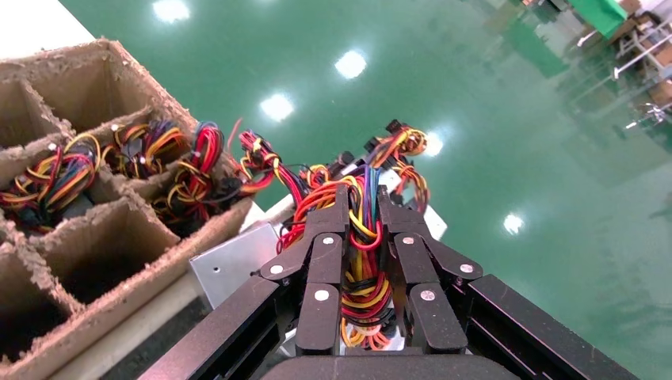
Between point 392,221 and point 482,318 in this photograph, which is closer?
point 482,318

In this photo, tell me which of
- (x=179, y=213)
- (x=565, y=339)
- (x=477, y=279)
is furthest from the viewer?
(x=179, y=213)

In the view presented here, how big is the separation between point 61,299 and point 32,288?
3.68 inches

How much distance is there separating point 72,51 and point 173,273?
0.868ft

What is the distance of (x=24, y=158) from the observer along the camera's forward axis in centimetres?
31.8

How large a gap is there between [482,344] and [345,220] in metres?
0.060

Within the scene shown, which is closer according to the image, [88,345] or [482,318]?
[482,318]

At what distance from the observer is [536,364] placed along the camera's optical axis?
0.269 feet

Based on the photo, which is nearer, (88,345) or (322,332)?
(322,332)

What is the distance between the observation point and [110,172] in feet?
1.149

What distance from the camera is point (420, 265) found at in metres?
0.104

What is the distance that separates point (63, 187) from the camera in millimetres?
315

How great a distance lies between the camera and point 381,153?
17.86 inches

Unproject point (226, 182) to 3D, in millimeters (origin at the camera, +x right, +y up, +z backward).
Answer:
(-115, 12, -354)

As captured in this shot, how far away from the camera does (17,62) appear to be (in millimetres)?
335

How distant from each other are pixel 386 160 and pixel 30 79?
1.331 feet

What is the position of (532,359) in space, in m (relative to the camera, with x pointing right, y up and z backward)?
(0.047, -0.040, -0.083)

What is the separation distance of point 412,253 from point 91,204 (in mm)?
391

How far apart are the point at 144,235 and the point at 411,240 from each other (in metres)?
0.346

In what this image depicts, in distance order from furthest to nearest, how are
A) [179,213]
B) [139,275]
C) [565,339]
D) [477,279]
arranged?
1. [179,213]
2. [139,275]
3. [477,279]
4. [565,339]

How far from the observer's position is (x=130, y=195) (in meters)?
0.342

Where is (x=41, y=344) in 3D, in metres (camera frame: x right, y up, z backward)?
(-0.219, -0.112, -0.253)

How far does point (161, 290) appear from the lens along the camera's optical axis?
1.145 ft
